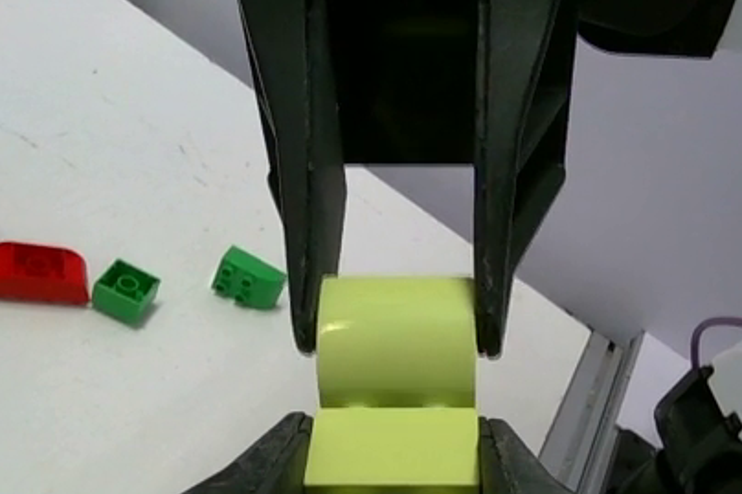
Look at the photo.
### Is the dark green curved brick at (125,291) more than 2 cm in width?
Yes

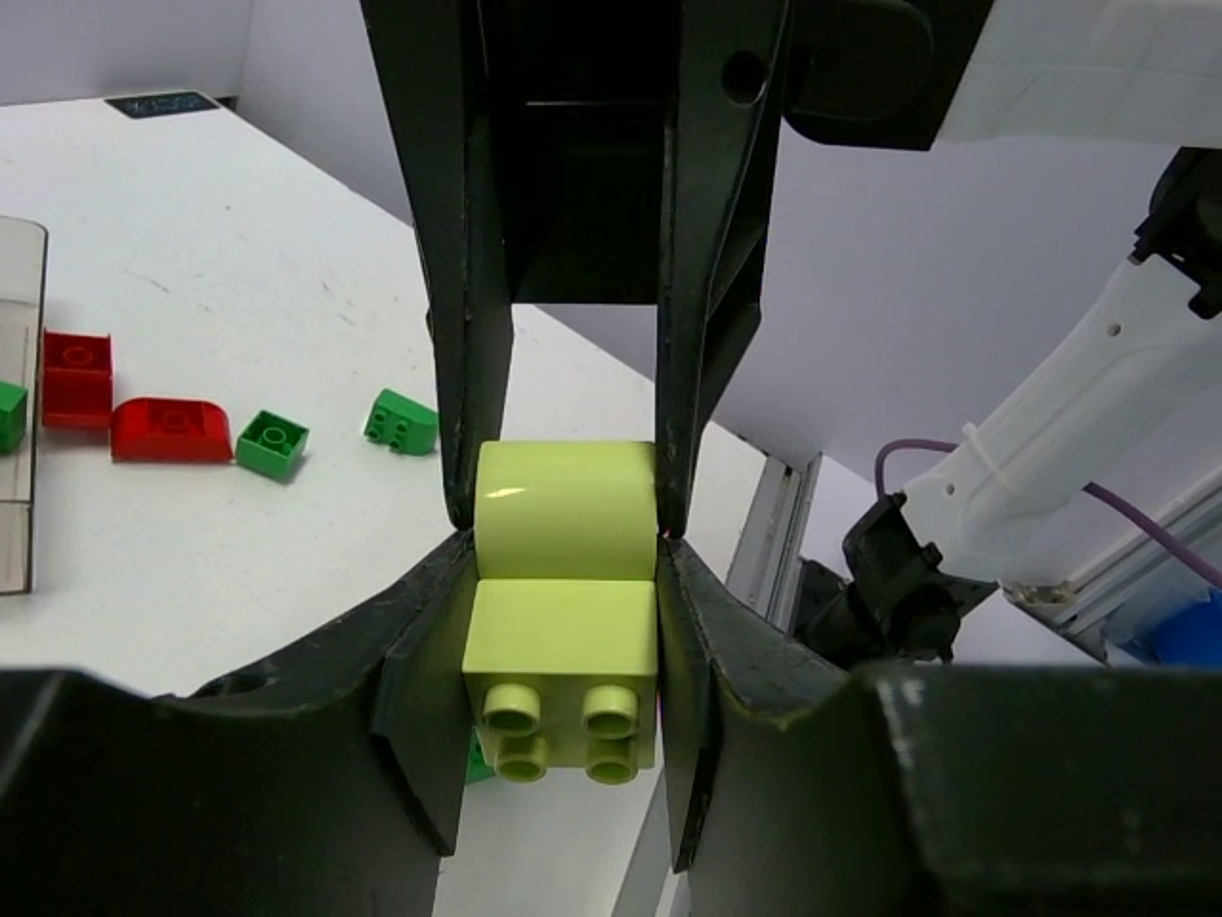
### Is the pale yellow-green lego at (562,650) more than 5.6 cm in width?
No

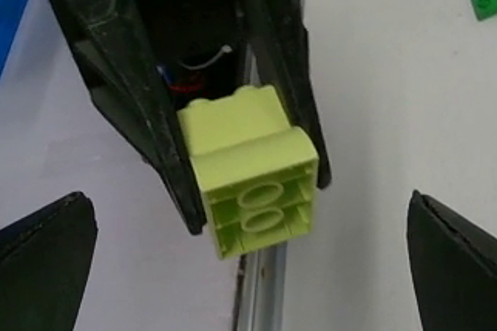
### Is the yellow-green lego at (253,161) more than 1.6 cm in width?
Yes

